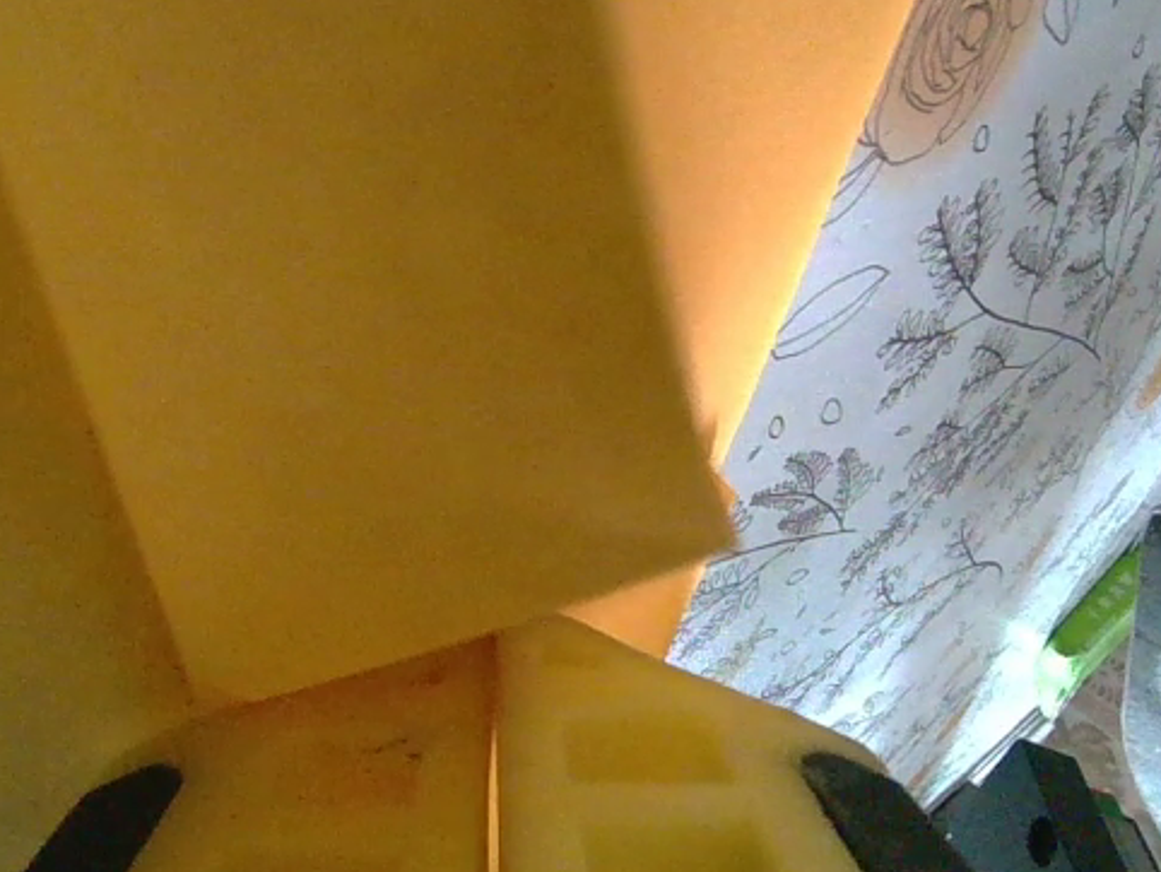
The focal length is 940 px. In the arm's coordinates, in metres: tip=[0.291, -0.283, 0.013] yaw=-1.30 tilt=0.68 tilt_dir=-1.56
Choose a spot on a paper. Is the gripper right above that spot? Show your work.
Paper: at (340, 263)
Spot straight below the gripper: (477, 646)
Error right in the picture ≈ -0.012 m
Error up in the picture ≈ 0.052 m
Picture right, in the arm's axes = (cos(yaw), sin(yaw)) = (cos(-1.30), sin(-1.30)) = (0.267, -0.964)
Picture up, in the arm's axes = (-sin(yaw), cos(yaw)) = (0.964, 0.267)
Move = error right · picture right + error up · picture up = -0.012 · (0.267, -0.964) + 0.052 · (0.964, 0.267) = (0.047, 0.025) m
New position = tip + move = (0.291, -0.283) + (0.047, 0.025) = (0.338, -0.258) m
Distance to move = √(0.047² + 0.025²) = 0.053 m
Lined up (within 0.02 m)? 0.053 ≥ 0.02, so no
